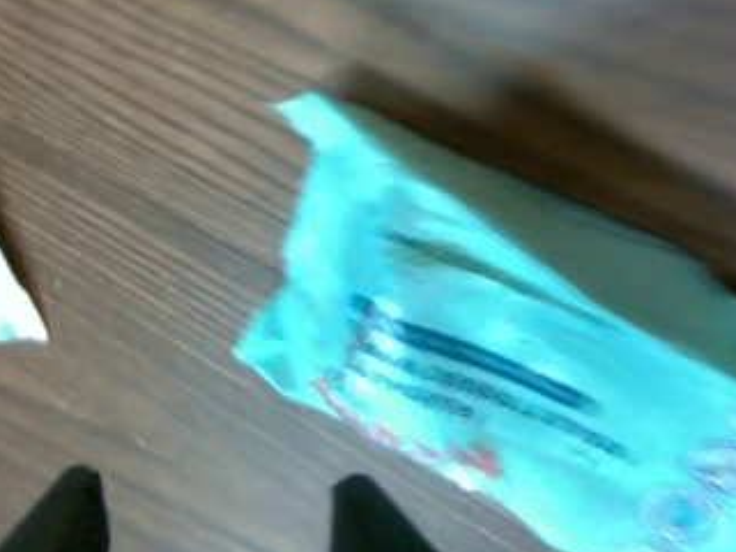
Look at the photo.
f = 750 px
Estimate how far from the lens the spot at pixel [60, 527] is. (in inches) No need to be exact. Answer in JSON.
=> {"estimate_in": 3}
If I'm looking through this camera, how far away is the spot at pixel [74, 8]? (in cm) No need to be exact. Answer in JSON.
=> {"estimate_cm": 18}
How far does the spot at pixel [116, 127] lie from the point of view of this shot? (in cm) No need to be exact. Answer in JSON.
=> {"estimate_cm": 19}
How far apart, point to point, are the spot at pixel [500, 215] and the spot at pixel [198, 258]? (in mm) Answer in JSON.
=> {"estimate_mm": 93}
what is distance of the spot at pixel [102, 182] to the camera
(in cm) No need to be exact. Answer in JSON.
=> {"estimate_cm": 20}
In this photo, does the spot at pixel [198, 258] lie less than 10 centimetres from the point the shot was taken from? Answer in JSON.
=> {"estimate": false}
